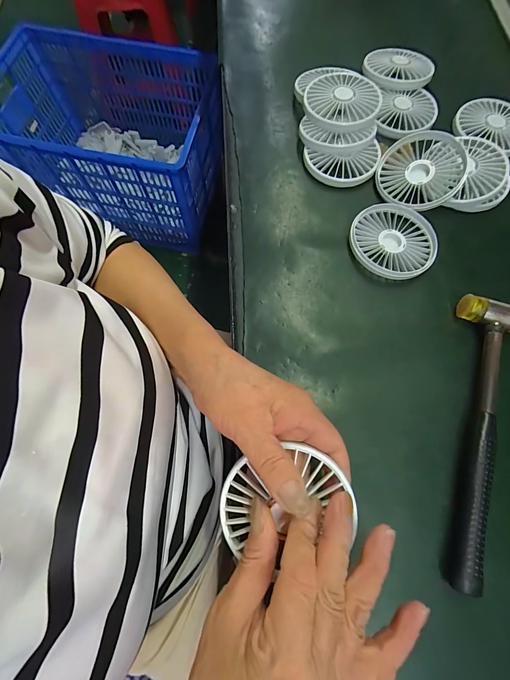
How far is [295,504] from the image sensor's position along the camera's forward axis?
173 mm

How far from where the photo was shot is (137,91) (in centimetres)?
102.9

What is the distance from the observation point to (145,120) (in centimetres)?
111.0

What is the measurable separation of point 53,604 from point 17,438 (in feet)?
0.25

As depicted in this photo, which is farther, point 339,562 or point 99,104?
point 99,104

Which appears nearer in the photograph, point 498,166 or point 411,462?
point 411,462

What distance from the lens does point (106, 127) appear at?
3.709 ft

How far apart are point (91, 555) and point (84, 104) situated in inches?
55.53

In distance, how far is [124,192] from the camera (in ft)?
3.01

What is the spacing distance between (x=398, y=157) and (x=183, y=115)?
1.02 meters

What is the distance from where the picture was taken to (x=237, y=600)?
166 millimetres

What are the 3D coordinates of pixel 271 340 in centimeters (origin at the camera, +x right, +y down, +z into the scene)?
(1.6, 0.1, 30.0)

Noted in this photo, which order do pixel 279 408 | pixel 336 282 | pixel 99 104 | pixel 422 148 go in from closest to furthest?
pixel 279 408 → pixel 336 282 → pixel 422 148 → pixel 99 104

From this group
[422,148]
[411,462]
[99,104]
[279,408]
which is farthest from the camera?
[99,104]

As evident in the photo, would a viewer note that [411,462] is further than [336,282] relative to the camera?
No

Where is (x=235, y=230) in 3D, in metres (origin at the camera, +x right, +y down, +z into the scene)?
(-0.021, -0.123, 0.343)

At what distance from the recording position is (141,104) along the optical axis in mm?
1053

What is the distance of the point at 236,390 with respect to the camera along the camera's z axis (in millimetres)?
191

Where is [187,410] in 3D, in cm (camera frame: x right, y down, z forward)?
(-6.5, 6.8, 29.6)

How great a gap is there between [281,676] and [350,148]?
43.6 cm

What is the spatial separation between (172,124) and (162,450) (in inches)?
50.05

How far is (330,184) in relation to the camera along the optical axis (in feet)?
1.18

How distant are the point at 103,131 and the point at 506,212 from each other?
51.55 inches
